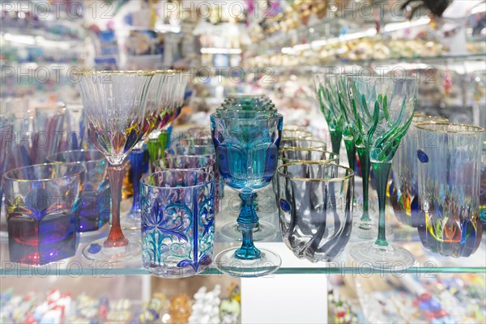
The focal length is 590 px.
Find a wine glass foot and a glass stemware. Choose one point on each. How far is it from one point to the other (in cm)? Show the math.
Wine glass foot: pixel (247, 266), depth ≈ 65.9 cm
Glass stemware: pixel (383, 143), depth ≈ 67.5 cm
Gap across the image ≈ 20.8 cm
Depth gap = 67.5 - 65.9 = 1.6 cm
Straight-line distance = sqrt(gap across the image^2 + depth gap^2) = sqrt(20.8^2 + 1.6^2) = 20.9 cm
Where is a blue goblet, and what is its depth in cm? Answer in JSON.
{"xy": [246, 177], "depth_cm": 63.8}
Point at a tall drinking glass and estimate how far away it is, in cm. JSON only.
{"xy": [449, 187], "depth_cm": 66.7}
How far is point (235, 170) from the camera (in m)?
0.638
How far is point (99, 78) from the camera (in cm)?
65.1
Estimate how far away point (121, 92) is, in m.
0.663
